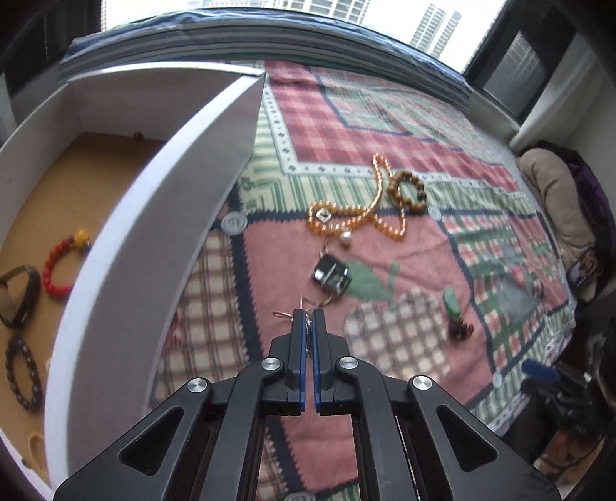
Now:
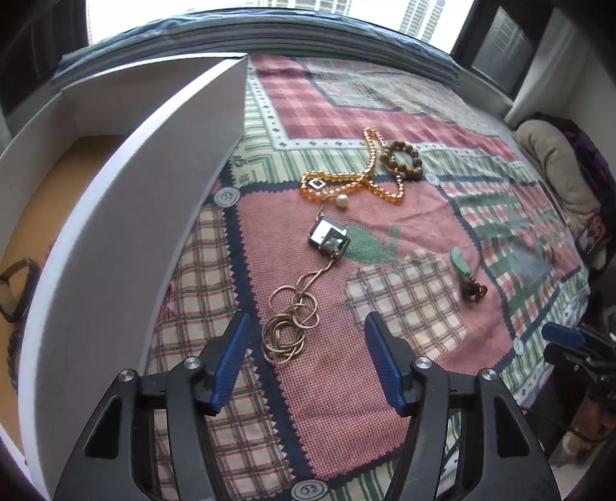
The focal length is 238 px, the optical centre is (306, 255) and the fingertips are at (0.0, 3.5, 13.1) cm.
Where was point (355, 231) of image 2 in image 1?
[356, 268]
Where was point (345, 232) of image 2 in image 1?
[346, 272]
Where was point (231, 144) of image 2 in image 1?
[241, 164]
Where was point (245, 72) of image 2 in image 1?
[263, 90]
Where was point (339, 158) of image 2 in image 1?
[347, 188]
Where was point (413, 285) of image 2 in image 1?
[405, 323]
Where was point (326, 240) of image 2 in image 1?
[328, 279]
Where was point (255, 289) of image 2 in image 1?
[259, 322]
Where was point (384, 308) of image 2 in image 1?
[377, 345]
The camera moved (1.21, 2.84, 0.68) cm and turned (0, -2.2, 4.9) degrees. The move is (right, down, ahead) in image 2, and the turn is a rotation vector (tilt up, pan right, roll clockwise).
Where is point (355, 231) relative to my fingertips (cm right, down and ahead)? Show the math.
Same point in image 1: (356, 268)
Lens distortion: small
With the camera's turn undone = (356, 268) rotated by (0, 2.2, -4.9) degrees = (367, 263)
Parallax in y = 263 - 231 = 32 px
Pixels from centre = 263 - 255 = 8 px
Depth = (focal length · move down - pixels from centre · move ahead) / parallax = (238 · 2.84 - 8 · 0.68) / 32 = (675.92 - 5.44) / 32 = 670.48 / 32 = 21.0 cm
Right of the camera = (x - centre x) · depth / focal length = (355 - 306) · 21.0 / 238 = 4.3 cm
Down from the camera = (y - centre y) · depth / focal length = (231 - 255) · 21.0 / 238 = -2.1 cm
Offset = (right, down, depth) - fingertips = (4.3, -2.1, 21.0) - (0.0, 3.5, 13.1) = (4.3, -5.6, 7.9) cm
Would the fingertips close on that exact spot? no
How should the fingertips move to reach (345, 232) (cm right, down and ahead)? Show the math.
Same point in image 1: (346, 272)
Lens distortion: small
With the camera's turn undone = (346, 272) rotated by (0, 2.2, -4.9) degrees = (357, 268)
Parallax in y = 268 - 232 = 36 px
Pixels from centre = 268 - 255 = 13 px
Depth = (focal length · move down - pixels from centre · move ahead) / parallax = (238 · 2.84 - 13 · 0.68) / 36 = (675.92 - 8.84) / 36 = 667.08 / 36 = 18.5 cm
Right of the camera = (x - centre x) · depth / focal length = (345 - 306) · 18.5 / 238 = 3.0 cm
Down from the camera = (y - centre y) · depth / focal length = (232 - 255) · 18.5 / 238 = -1.8 cm
Offset = (right, down, depth) - fingertips = (3.0, -1.8, 18.5) - (0.0, 3.5, 13.1) = (3.0, -5.3, 5.4) cm
Would the fingertips close on that exact spot? no
